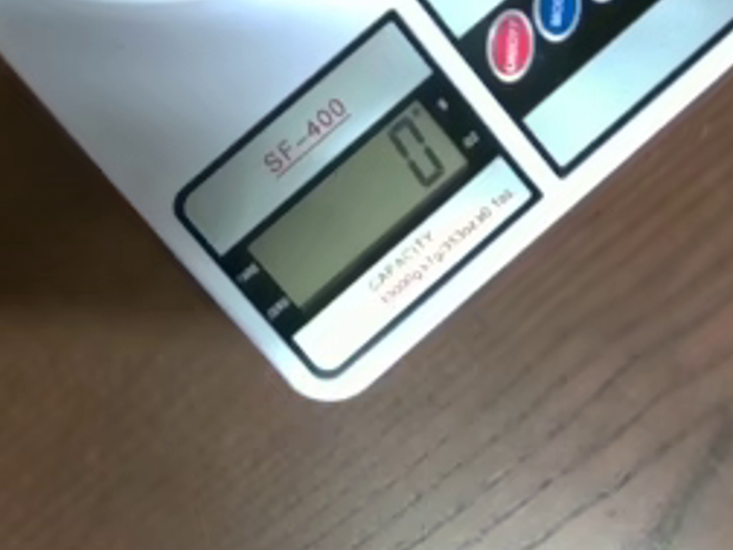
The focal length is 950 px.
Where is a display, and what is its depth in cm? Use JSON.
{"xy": [394, 173], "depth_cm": 21.7}
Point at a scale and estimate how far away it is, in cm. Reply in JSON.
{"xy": [362, 10], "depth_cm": 21.3}
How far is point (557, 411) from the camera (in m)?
0.236
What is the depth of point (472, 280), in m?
0.221
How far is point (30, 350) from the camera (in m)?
0.233
